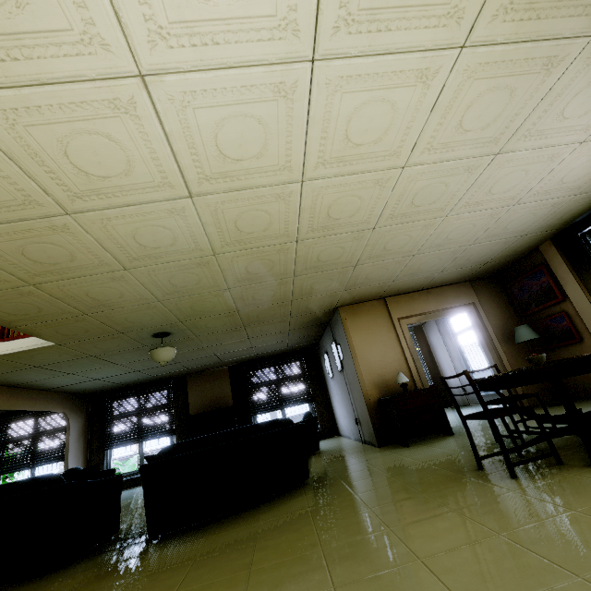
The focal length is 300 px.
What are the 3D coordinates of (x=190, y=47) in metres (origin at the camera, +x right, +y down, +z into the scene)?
(-0.57, -1.34, 1.60)

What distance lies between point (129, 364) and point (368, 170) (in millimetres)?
6831

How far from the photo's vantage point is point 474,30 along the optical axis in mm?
1837

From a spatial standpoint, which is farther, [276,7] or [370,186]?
[370,186]

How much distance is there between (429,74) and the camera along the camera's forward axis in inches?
80.0

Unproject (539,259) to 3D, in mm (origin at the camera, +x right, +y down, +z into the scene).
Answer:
(4788, -697, 5793)

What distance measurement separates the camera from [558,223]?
4.91 meters

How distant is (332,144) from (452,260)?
3.99 metres

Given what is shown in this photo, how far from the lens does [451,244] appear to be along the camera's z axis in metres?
4.71

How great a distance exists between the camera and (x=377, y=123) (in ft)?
7.56

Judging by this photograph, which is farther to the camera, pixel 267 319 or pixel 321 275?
pixel 267 319

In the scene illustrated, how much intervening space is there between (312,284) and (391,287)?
1.96 meters

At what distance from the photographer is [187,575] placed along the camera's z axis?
213cm

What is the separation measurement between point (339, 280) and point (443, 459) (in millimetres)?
2891

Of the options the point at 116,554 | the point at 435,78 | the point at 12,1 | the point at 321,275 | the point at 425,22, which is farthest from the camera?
the point at 321,275

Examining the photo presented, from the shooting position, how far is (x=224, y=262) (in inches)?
146

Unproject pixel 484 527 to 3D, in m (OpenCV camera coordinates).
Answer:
(1.17, 1.43, 1.83)

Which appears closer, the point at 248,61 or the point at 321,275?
the point at 248,61

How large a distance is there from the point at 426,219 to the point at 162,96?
127 inches

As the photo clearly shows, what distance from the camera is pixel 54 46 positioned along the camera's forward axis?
57.9 inches

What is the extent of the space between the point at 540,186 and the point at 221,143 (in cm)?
392

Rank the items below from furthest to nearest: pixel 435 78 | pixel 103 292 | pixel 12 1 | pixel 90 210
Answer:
pixel 103 292 > pixel 90 210 > pixel 435 78 > pixel 12 1

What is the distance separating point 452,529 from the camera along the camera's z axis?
1894mm
